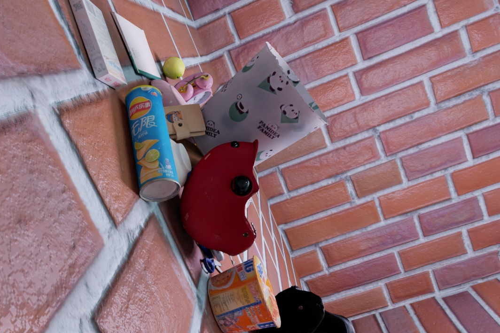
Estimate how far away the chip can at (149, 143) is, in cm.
76.3
